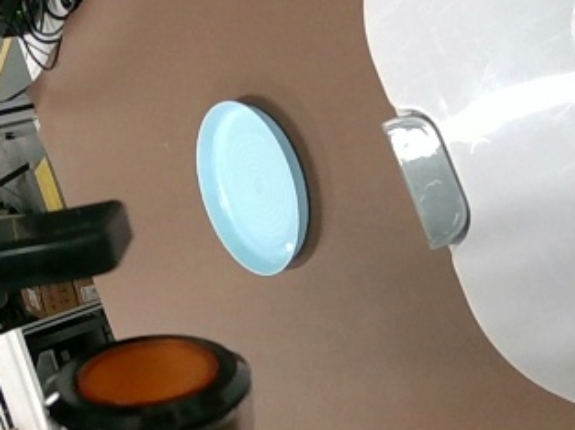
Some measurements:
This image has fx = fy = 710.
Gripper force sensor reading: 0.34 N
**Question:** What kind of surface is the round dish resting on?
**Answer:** A plain brown surface.

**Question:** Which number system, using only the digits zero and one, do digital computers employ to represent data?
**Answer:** The binary system.

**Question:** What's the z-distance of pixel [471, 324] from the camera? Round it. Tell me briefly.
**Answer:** The depth of pixel [471, 324] is 56 cm.

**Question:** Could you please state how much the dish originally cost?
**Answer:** The photo cannot show its price.

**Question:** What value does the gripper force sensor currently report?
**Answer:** The gripper force sensor reports 0.34 N.

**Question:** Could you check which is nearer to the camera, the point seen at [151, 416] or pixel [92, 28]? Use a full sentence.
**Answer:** Out of the point seen at [151, 416] and pixel [92, 28], closest to the camera is the point seen at [151, 416].

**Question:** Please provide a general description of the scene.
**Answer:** A light blue, plate-like dish rests on a plain brown surface, with a large whitish object bearing a grey handle to its right. Dark parts, one with an orange round face, extend into view from the left and bottom. Cables and other clutter are visible in the background along the left edge.

